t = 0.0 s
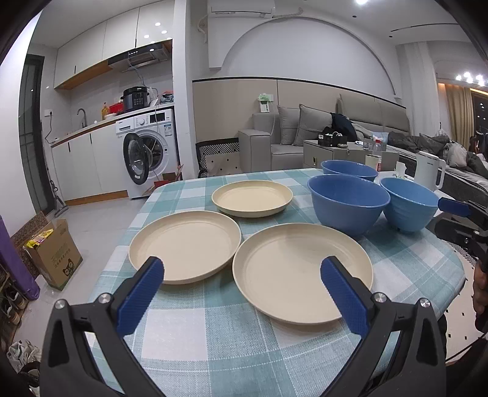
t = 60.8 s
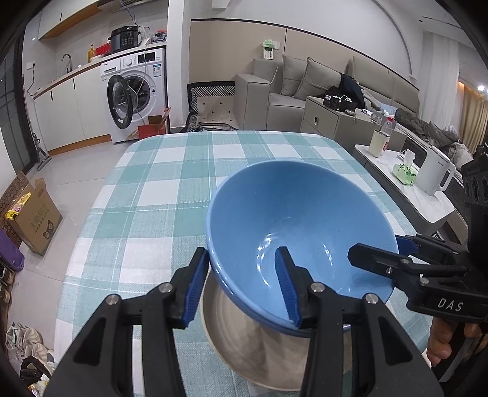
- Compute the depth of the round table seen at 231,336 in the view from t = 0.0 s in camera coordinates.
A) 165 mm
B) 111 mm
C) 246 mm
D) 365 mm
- A
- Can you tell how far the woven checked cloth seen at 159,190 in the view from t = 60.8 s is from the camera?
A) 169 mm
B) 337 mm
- B
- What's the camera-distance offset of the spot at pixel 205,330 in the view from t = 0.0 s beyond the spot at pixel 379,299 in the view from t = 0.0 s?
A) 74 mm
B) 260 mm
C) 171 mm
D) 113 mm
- D
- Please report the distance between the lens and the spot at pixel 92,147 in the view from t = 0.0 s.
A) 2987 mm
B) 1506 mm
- B
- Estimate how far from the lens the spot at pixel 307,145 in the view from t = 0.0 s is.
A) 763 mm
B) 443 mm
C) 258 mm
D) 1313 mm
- D
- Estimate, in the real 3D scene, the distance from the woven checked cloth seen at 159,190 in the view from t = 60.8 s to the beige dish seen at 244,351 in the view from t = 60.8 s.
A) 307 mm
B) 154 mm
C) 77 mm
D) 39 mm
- A
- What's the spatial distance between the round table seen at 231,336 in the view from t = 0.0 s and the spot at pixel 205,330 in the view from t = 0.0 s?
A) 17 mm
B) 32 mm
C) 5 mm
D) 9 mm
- B
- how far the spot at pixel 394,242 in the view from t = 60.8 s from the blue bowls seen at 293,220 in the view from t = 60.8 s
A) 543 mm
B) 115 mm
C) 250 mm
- B
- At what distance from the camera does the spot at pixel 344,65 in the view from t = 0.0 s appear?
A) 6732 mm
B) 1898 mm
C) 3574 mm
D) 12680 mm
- B
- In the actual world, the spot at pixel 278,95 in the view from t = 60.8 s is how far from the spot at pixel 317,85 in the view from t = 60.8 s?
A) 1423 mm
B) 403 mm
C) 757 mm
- B
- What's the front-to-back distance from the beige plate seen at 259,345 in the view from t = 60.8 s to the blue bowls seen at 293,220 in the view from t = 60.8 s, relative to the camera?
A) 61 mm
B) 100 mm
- A
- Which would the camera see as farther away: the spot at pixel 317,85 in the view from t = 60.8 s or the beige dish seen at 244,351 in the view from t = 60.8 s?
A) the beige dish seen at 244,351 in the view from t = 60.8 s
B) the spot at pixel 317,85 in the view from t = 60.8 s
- B
